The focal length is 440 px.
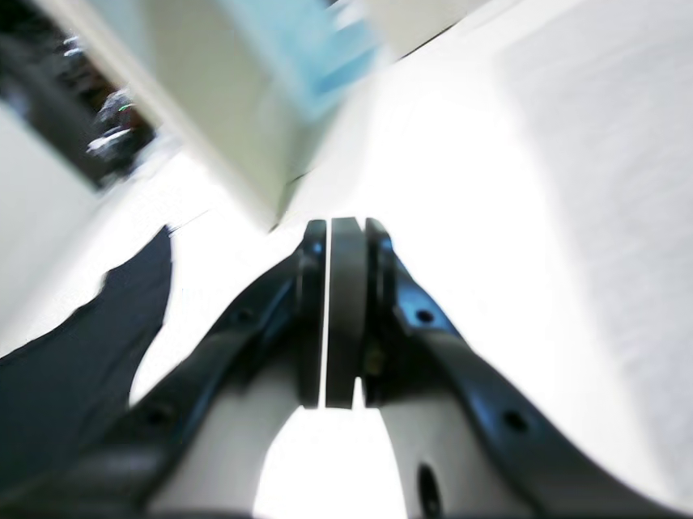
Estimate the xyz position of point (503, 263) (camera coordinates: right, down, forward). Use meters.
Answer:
(0.101, 0.003, 0.285)

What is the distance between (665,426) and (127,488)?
213 millimetres

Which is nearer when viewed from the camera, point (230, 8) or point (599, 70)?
point (599, 70)

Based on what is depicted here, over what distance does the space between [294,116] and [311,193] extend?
0.547 ft

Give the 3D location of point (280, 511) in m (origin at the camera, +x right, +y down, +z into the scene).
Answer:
(-0.042, 0.161, 0.274)

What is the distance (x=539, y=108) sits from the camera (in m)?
0.351

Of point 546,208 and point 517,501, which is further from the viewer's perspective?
point 546,208

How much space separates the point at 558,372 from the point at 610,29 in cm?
29.7

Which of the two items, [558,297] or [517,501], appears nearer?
[517,501]

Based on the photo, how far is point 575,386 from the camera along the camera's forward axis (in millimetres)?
216

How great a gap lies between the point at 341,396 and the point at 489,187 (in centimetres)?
27.0

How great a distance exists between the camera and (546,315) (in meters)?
0.246

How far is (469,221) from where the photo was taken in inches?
12.82

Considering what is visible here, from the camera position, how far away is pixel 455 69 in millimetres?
479

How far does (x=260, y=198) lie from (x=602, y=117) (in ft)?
1.070

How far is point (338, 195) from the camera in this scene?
1.501 ft

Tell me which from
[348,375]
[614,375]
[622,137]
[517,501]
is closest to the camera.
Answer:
[517,501]

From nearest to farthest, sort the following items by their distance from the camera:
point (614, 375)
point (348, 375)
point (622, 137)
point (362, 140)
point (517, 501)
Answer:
point (517, 501) → point (348, 375) → point (614, 375) → point (622, 137) → point (362, 140)

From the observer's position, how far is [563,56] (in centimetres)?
37.3

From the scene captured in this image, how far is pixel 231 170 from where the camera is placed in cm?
45.4

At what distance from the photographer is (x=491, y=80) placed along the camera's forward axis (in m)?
0.420

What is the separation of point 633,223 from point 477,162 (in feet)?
0.451

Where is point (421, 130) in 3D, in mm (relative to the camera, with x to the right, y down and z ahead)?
(74, -127, 439)
